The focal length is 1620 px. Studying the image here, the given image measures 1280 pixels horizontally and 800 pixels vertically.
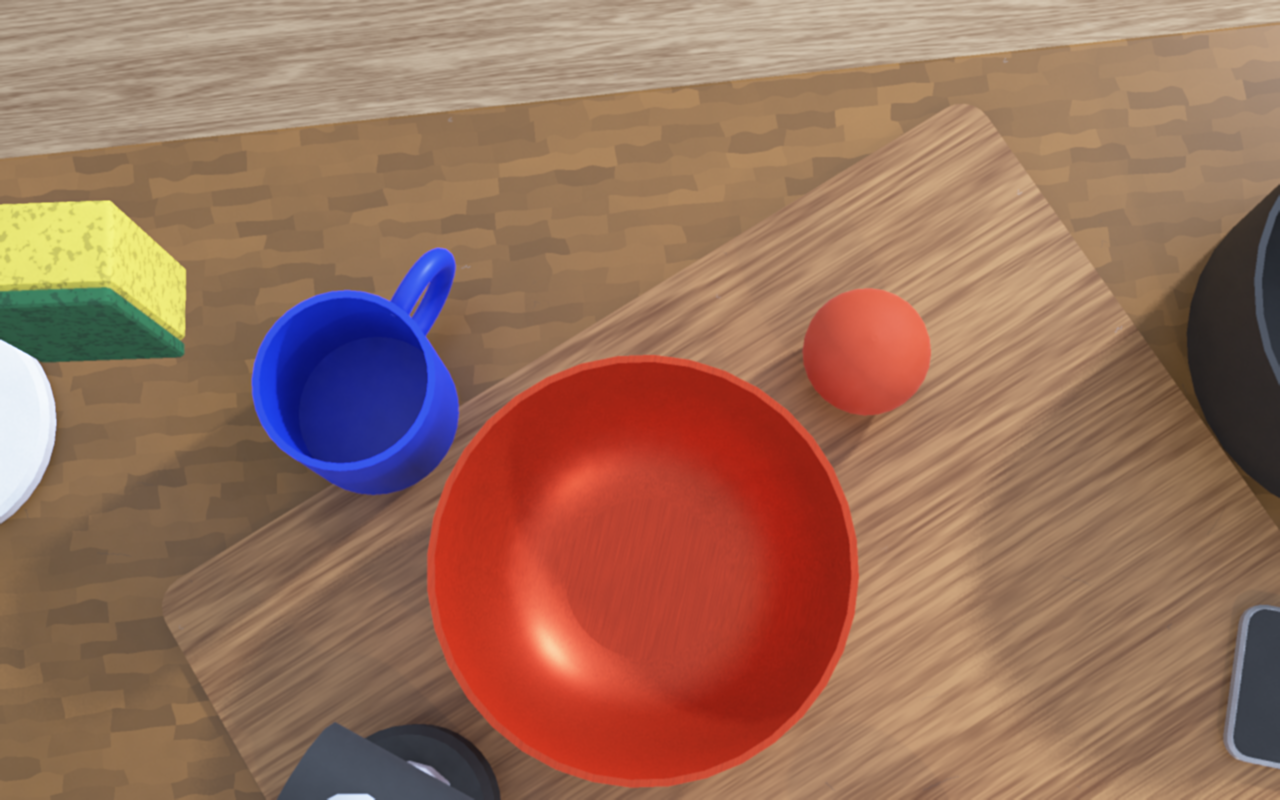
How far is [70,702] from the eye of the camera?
2.394ft

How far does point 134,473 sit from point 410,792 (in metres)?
0.253

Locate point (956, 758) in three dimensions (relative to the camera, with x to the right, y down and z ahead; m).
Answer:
(0.140, 0.159, 0.717)

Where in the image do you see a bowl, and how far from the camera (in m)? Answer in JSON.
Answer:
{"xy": [642, 571], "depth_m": 0.730}

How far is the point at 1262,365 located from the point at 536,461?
309 mm

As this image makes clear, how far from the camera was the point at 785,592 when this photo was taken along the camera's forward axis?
0.712 meters

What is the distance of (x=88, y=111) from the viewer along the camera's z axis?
67.29 inches

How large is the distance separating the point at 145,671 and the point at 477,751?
0.158 meters

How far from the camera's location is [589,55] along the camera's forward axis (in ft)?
5.620

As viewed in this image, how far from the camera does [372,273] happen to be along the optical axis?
765mm

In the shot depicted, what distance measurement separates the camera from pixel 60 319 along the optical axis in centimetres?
55.9

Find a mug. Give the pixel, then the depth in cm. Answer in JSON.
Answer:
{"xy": [362, 383], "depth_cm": 74.8}

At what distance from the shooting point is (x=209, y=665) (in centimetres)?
72.9

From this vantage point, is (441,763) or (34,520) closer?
(441,763)

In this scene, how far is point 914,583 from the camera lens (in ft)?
2.400

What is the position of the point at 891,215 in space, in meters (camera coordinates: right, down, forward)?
(0.119, -0.087, 0.763)

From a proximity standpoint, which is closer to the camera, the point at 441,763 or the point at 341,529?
the point at 441,763

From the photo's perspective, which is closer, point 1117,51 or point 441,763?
point 441,763

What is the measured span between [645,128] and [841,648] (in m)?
0.272
